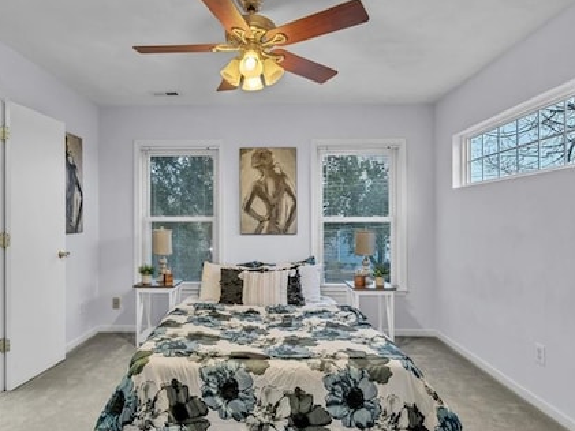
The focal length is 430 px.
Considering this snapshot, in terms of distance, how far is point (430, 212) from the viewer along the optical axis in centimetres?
477

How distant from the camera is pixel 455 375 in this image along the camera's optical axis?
11.6 ft

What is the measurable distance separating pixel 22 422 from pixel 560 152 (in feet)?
12.4

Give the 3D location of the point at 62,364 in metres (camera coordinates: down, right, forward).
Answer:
(1.27, -1.92, 3.53)

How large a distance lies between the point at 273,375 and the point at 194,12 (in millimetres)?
2105

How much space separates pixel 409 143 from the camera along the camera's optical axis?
4.76 meters

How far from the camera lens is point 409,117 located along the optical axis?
476 cm

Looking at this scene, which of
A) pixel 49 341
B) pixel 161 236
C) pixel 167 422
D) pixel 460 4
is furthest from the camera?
pixel 161 236

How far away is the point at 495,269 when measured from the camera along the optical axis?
11.7 feet

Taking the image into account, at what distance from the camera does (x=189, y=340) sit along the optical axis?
2509mm

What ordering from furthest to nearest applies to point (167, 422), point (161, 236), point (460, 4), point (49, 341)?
point (161, 236) > point (49, 341) > point (460, 4) > point (167, 422)

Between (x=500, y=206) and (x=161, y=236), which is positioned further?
(x=161, y=236)

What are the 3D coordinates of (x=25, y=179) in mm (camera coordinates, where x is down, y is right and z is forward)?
(-272, -1982, 3131)

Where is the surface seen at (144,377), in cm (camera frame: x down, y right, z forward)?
(81, -72, 211)

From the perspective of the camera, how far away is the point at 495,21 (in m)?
2.83

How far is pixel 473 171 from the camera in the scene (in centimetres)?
415

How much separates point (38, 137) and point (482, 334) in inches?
155

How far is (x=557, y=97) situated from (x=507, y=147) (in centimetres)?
68

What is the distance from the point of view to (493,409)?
2900mm

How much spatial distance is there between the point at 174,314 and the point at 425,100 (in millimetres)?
3280

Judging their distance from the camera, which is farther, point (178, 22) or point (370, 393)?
point (178, 22)

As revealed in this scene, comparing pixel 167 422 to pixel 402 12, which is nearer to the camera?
pixel 167 422

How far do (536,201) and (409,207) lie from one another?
5.77ft
